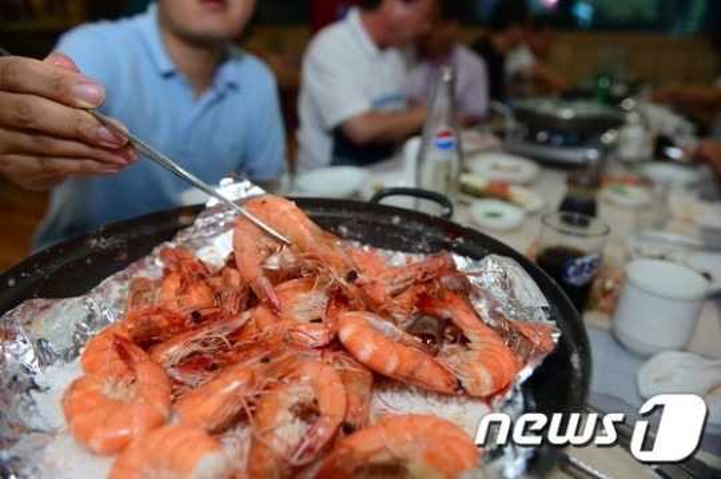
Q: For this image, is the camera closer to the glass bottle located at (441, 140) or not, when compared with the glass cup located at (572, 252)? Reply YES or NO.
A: NO.
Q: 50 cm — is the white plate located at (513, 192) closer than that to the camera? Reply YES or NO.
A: NO.
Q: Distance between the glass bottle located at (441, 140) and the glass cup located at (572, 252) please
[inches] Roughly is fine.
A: 11 in.
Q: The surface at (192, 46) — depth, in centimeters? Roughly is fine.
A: 108 cm.
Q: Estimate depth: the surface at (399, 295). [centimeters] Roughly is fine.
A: 65 cm.
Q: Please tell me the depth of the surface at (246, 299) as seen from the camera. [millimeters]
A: 658 mm.
